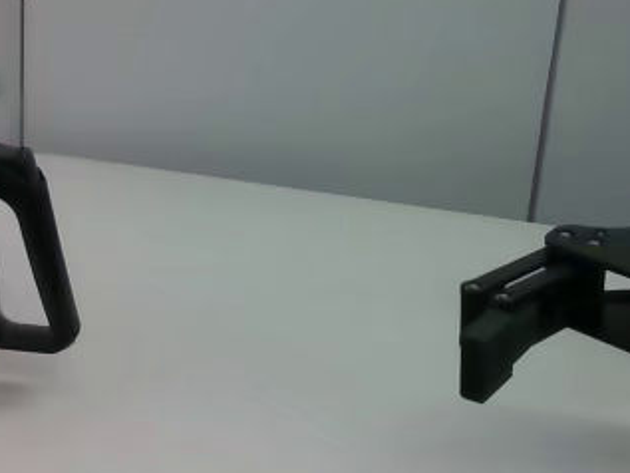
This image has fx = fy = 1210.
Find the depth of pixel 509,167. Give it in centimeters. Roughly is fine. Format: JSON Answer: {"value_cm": 87}
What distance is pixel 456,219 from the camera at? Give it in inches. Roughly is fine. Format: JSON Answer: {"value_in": 32}
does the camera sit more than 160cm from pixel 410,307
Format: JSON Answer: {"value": false}
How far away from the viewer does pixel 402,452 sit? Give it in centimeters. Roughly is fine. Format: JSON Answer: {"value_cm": 52}
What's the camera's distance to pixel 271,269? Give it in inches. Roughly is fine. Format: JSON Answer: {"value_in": 28}
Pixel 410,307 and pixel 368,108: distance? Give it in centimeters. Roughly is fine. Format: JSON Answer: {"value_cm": 24}
